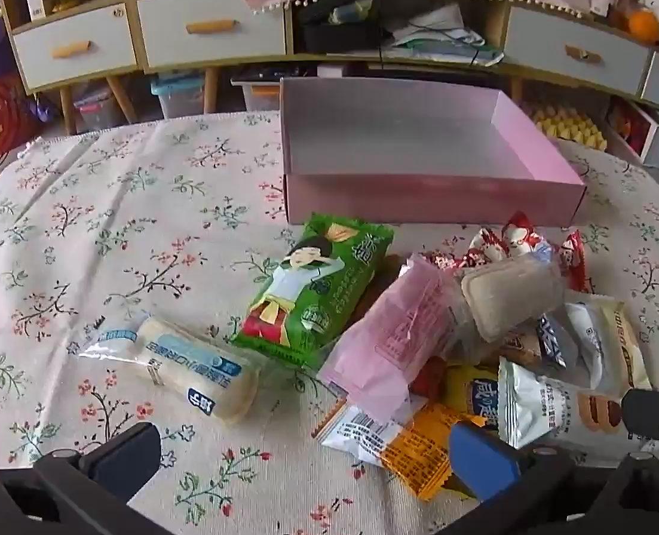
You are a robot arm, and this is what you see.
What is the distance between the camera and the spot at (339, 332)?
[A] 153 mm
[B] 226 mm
[B]
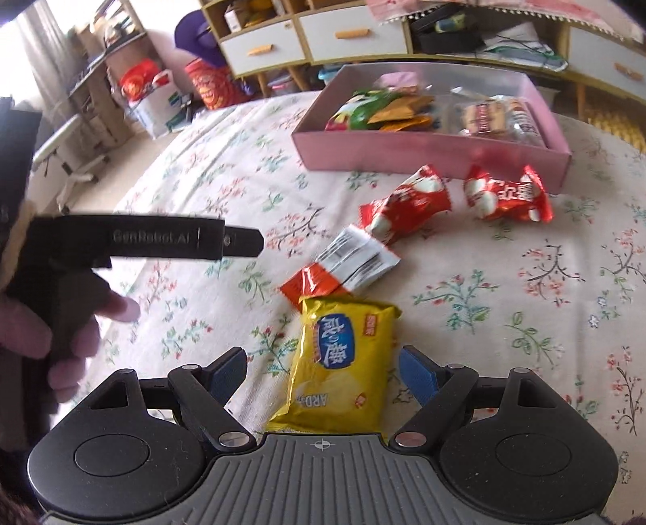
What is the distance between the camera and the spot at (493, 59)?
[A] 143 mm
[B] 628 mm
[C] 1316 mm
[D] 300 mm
[B]
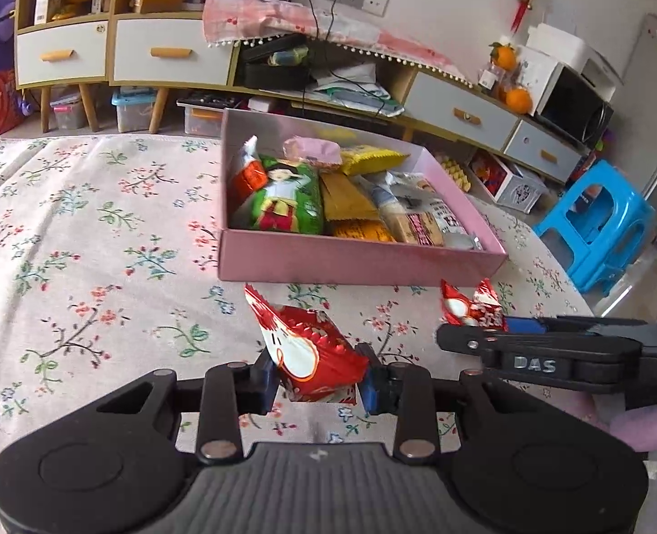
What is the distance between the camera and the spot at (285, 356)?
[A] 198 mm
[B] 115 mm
[B]
